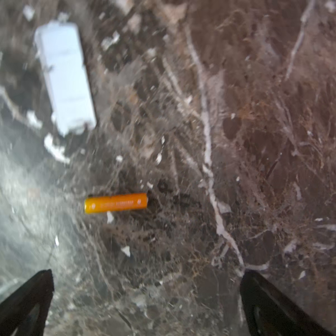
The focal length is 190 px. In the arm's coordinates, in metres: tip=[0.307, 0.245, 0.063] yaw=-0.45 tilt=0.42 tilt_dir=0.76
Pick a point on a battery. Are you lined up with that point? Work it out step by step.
Battery: pixel (115, 202)
Going straight down, the gripper lands at: (132, 239)
Error right in the image ≈ -0.013 m
Error up in the image ≈ 0.029 m
Image right, in the arm's axes = (cos(yaw), sin(yaw)) = (cos(-0.45), sin(-0.45)) = (0.900, -0.435)
Image up, in the arm's axes = (-sin(yaw), cos(yaw)) = (0.435, 0.900)
Move = error right · image right + error up · image up = -0.013 · (0.900, -0.435) + 0.029 · (0.435, 0.900) = (0.001, 0.032) m
Target = tip + move = (0.307, 0.245) + (0.001, 0.032) = (0.308, 0.277) m
Distance to move = √(0.001² + 0.032²) = 0.032 m
Lined up (within 0.02 m)? 0.032 ≥ 0.02, so no
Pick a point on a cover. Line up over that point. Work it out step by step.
Cover: pixel (66, 76)
Going straight down, the gripper lands at: (132, 239)
Error right in the image ≈ -0.043 m
Error up in the image ≈ 0.108 m
Image right, in the arm's axes = (cos(yaw), sin(yaw)) = (cos(-0.45), sin(-0.45)) = (0.900, -0.435)
Image up, in the arm's axes = (-sin(yaw), cos(yaw)) = (0.435, 0.900)
Move = error right · image right + error up · image up = -0.043 · (0.900, -0.435) + 0.108 · (0.435, 0.900) = (0.008, 0.116) m
Target = tip + move = (0.307, 0.245) + (0.008, 0.116) = (0.315, 0.361) m
Distance to move = √(0.008² + 0.116²) = 0.116 m
Lined up to begin with (within 0.02 m)? 0.116 ≥ 0.02, so no
